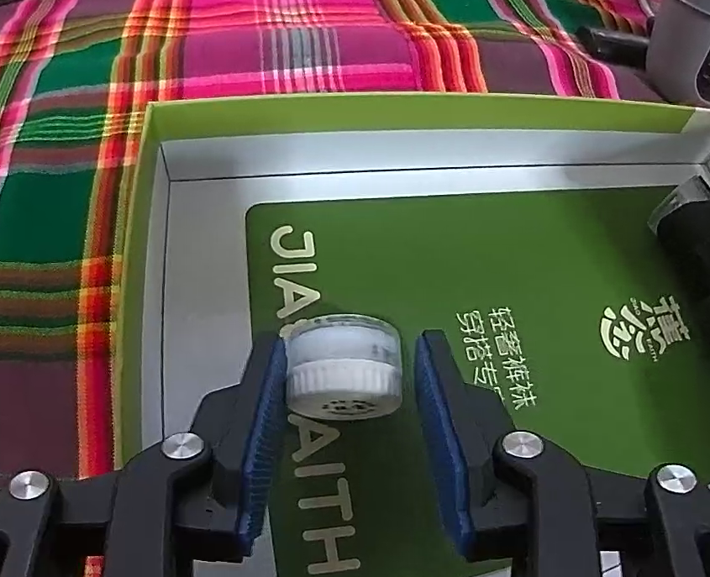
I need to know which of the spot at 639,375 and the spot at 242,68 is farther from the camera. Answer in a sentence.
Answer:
It's the spot at 242,68.
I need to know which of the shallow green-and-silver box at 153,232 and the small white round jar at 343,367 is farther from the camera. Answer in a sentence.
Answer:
It's the shallow green-and-silver box.
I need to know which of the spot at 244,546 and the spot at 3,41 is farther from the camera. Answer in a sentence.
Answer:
It's the spot at 3,41.
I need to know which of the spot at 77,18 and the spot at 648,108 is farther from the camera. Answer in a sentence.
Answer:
It's the spot at 77,18.
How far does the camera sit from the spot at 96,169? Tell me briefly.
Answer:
16.0 cm or so.
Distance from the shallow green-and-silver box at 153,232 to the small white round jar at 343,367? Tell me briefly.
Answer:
About 6.5 cm.
